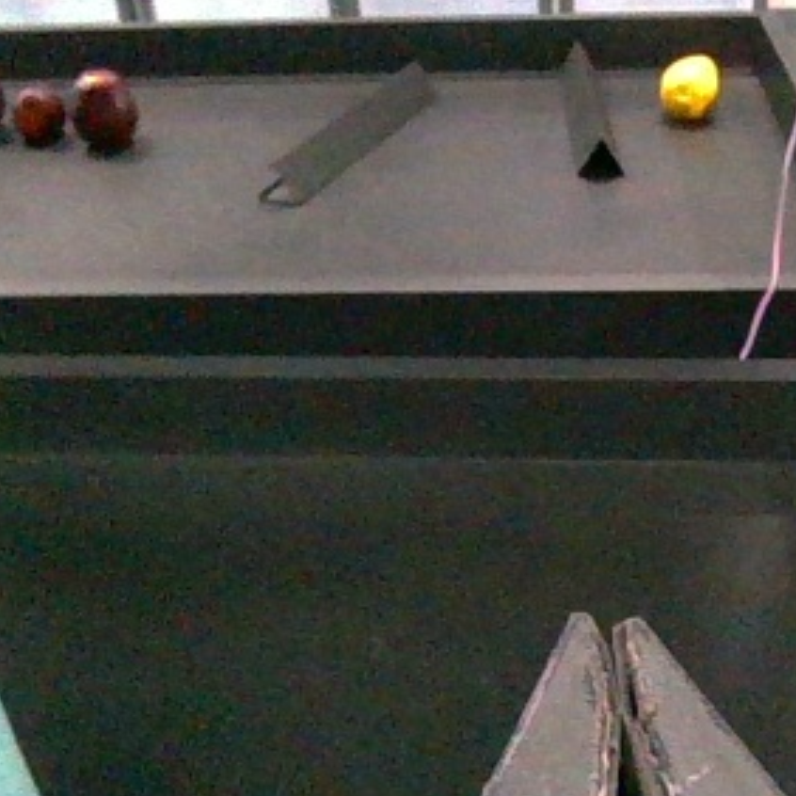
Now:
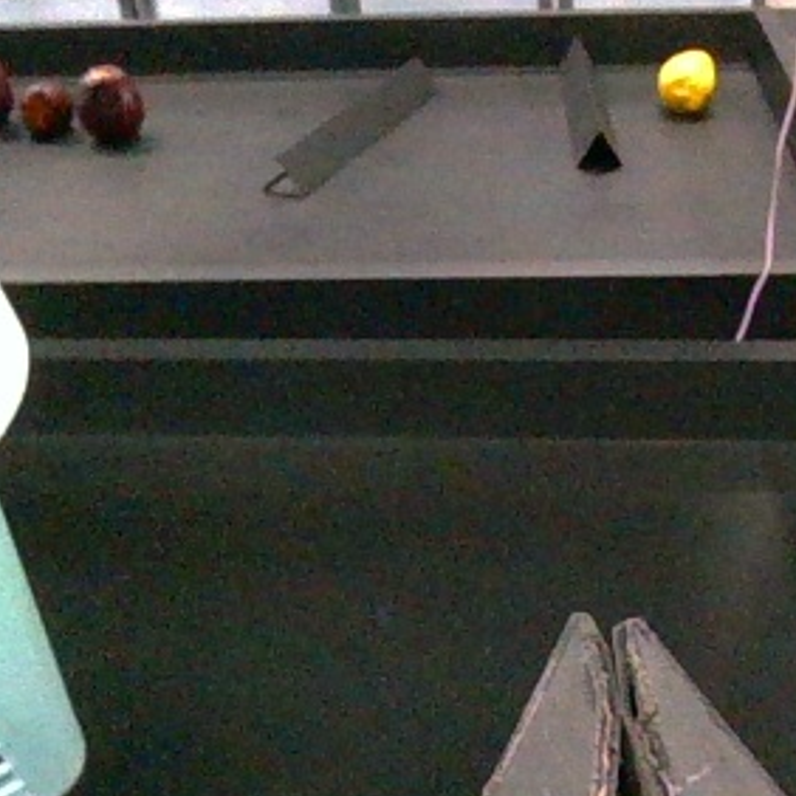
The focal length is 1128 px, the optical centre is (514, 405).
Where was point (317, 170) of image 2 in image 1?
[314, 178]
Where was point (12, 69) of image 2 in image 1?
[4, 72]
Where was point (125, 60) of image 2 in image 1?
[118, 64]
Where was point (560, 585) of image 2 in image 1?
[560, 608]
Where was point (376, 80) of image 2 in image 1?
[374, 84]
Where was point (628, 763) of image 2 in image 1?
on the gripper
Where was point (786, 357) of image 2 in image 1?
[792, 376]
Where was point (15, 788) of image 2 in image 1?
out of view
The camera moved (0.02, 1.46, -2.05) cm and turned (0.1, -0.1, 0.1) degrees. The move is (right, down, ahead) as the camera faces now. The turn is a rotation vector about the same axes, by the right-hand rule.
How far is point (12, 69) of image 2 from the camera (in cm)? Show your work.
Same point in image 1: (4, 72)
Lens distortion: small
With the camera's turn undone = (4, 72) rotated by (-0.1, 0.1, -0.1) degrees = (6, 75)
Disparity in x = 6 - 12 = -6 px, too small to triangulate
Depth ~ 152.4 cm
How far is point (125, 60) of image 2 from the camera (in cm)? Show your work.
Same point in image 1: (118, 64)
Lens distortion: small
With the camera's turn undone = (118, 64) rotated by (-0.1, 0.1, -0.1) degrees = (120, 67)
Disparity in y = 67 - 60 = 7 px, too small to triangulate
Depth ~ 152.1 cm
